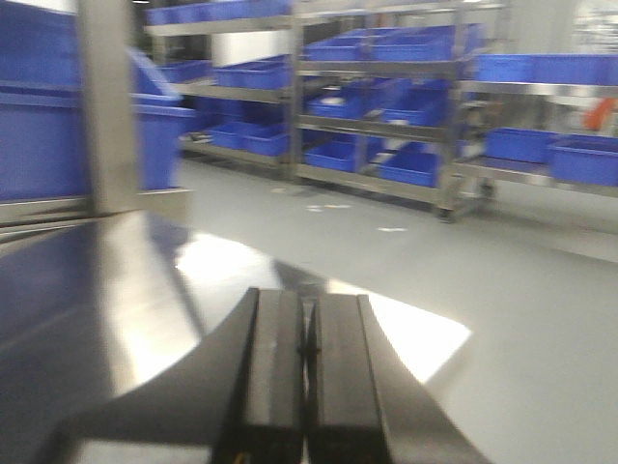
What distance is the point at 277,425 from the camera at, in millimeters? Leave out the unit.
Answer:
76
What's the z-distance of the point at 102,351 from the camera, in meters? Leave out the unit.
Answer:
0.414
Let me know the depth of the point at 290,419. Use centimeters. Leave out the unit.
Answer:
7.8
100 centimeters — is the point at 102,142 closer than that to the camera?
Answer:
Yep
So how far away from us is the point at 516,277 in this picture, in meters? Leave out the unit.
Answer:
2.187
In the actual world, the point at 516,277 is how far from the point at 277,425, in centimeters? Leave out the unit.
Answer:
234.4
